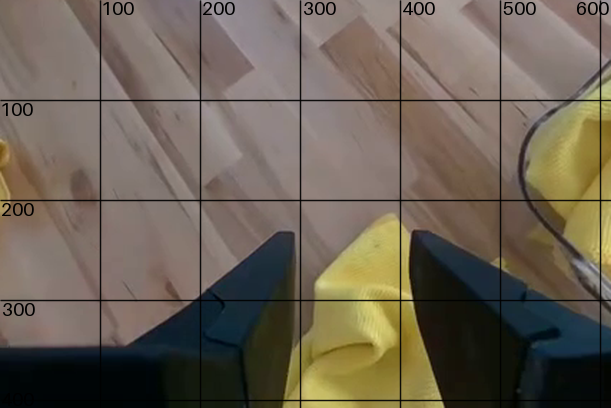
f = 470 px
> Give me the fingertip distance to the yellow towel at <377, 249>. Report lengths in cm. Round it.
17 cm
